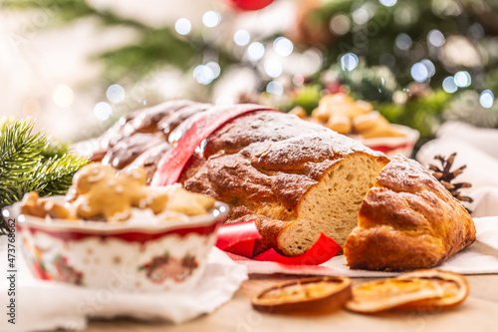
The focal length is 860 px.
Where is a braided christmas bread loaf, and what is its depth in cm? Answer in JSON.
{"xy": [288, 181], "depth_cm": 58.9}
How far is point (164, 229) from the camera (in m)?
0.472
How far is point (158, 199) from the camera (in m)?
0.484
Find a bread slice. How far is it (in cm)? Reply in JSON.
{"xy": [407, 221], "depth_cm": 55.3}
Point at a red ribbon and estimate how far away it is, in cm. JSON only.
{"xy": [195, 140], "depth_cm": 63.7}
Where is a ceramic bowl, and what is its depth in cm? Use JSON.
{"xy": [120, 249], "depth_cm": 46.9}
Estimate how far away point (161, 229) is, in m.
0.472
